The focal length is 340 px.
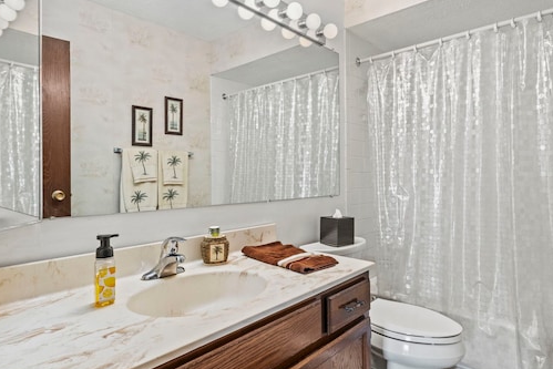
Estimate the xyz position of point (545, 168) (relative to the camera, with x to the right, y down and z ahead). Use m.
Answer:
(1.23, -0.07, 1.50)

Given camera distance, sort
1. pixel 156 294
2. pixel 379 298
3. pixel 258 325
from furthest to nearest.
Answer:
pixel 379 298
pixel 156 294
pixel 258 325

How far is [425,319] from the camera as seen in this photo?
1.62 metres

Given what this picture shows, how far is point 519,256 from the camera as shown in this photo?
1579 millimetres

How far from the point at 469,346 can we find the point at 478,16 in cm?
183

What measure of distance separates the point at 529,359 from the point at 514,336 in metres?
0.12

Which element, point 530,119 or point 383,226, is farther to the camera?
point 383,226

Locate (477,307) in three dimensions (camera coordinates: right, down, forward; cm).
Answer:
(105, 65, 172)

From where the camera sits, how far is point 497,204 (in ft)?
5.45

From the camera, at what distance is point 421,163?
192 centimetres

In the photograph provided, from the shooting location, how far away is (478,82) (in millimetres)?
1716

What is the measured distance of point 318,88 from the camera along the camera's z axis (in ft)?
6.29

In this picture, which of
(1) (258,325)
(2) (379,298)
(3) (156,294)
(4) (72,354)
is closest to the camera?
(4) (72,354)

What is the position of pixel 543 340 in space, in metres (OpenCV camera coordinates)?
(1.24, 0.73, 1.51)

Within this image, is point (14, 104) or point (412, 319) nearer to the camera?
point (14, 104)

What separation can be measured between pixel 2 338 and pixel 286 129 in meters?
1.36

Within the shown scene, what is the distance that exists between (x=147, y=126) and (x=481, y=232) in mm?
1658

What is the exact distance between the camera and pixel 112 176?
1.10 meters

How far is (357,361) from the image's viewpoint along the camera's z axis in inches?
44.6

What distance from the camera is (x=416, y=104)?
6.38 feet

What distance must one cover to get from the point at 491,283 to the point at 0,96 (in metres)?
2.06

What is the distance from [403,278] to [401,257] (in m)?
0.12

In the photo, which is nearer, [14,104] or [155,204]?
[14,104]
